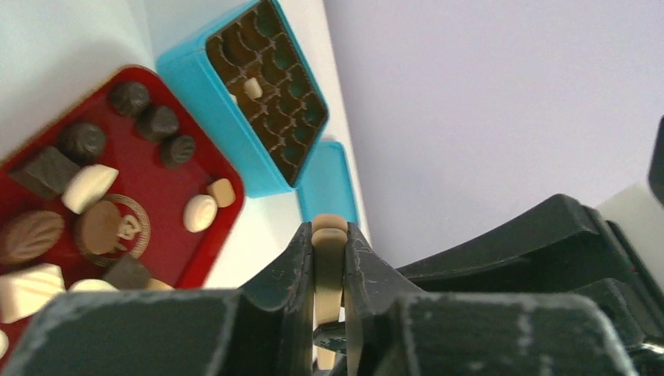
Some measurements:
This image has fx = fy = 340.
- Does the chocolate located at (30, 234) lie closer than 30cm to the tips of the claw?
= yes
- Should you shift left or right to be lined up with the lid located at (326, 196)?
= left
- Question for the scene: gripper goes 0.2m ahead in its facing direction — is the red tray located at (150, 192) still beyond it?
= no
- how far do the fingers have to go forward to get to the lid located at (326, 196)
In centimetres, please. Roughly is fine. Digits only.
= 27
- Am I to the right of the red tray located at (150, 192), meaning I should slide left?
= yes
